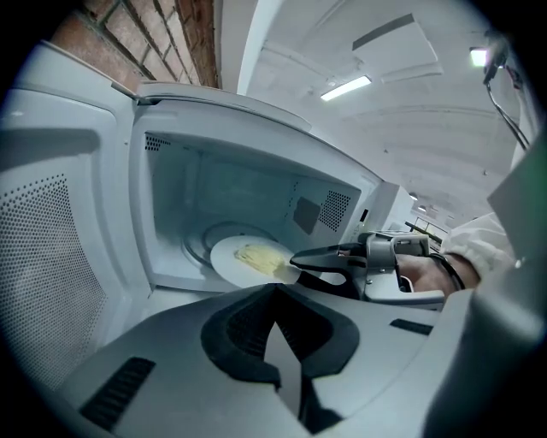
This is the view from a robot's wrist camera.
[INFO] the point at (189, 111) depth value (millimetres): 84
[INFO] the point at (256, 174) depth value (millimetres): 377
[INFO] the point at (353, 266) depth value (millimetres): 141
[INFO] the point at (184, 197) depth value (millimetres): 290
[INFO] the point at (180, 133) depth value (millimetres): 92
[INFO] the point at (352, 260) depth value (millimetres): 145
